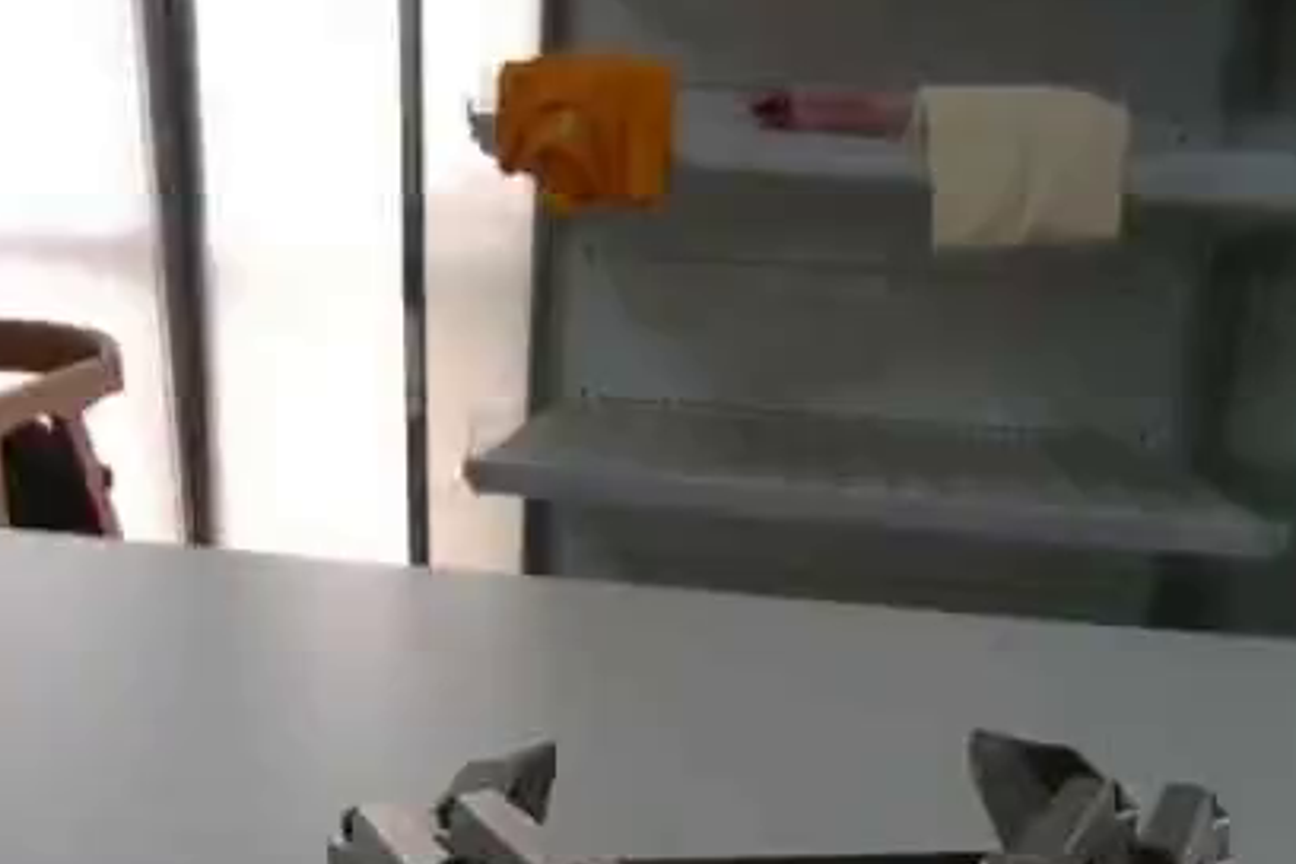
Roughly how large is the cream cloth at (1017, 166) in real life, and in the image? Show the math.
True size ≈ 19.6 cm
Edges: (929, 166), (1126, 166)
Size in the image = 1126 - 929 = 197 px
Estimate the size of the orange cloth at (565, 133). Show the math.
True size ≈ 18.4 cm
Edges: (497, 133), (671, 133)
Size in the image = 671 - 497 = 174 px
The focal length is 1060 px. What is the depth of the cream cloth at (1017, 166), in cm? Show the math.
Distance = focal length · true size / size in the image = 1060 · 19.6 / 197 = 105.5 cm
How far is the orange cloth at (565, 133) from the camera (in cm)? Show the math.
Distance = focal length · true size / size in the image = 1060 · 18.4 / 174 = 112.1 cm
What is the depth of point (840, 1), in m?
1.39
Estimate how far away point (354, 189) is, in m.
1.72
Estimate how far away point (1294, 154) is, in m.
1.31
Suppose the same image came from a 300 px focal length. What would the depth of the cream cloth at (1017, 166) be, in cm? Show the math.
Distance = focal length · true size / size in the image = 300 · 19.6 / 197 = 29.8 cm
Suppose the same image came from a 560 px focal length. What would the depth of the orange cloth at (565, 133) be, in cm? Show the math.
Distance = focal length · true size / size in the image = 560 · 18.4 / 174 = 59.2 cm
